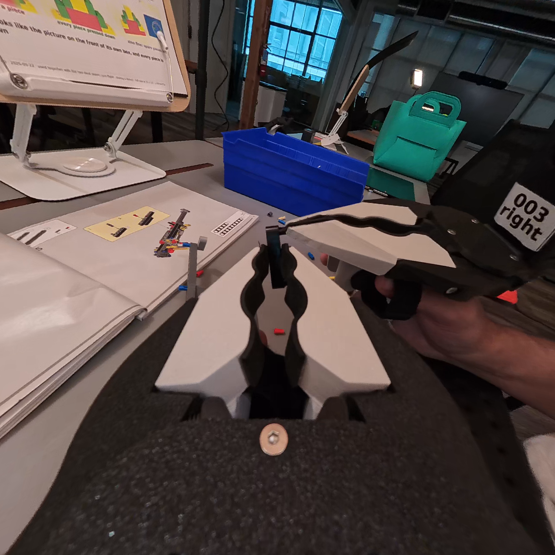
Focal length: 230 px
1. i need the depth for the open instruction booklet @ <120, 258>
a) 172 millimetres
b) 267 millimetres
b)
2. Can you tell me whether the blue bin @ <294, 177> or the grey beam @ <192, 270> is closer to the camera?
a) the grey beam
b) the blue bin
a)
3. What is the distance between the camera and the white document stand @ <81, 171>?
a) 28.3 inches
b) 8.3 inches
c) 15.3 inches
c)
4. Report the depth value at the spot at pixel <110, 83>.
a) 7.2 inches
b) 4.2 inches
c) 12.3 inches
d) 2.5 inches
c)
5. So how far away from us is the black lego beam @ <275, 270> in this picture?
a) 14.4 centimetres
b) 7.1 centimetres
a)
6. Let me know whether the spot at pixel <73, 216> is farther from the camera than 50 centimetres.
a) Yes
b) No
b)
